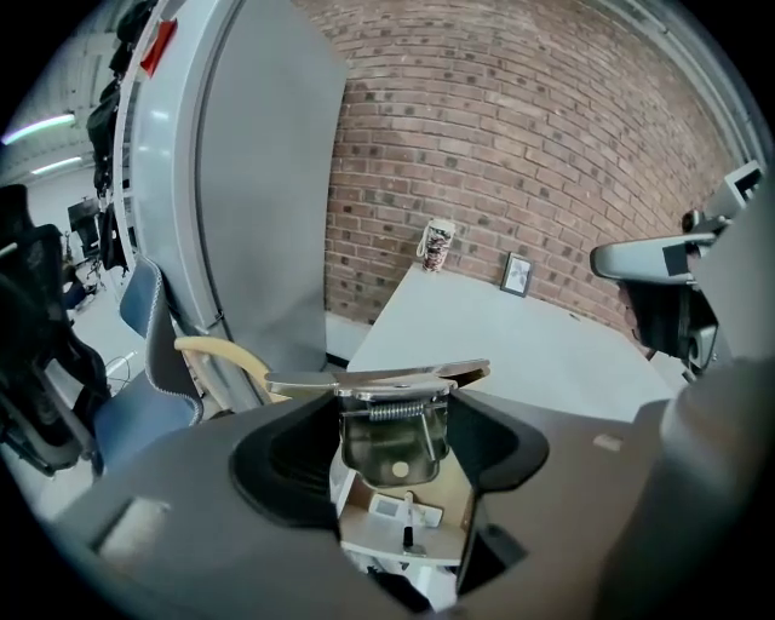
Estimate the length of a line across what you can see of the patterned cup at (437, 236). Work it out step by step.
Physical size ≈ 17.3 cm
Opposite edges: (425, 268), (444, 219)
Size in pixels = √((444 − 425)² + (268 − 219)²) = 53 px
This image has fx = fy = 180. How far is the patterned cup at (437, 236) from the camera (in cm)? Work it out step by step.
Depth = focal length × physical size / size in pixels = 180 × 17.3 / 53 = 58.8 cm
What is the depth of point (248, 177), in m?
0.30
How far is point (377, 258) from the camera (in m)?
0.78
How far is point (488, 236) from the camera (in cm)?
61.6
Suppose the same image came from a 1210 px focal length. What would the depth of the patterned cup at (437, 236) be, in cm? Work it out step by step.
Depth = focal length × physical size / size in pixels = 1210 × 17.3 / 53 = 395.0 cm
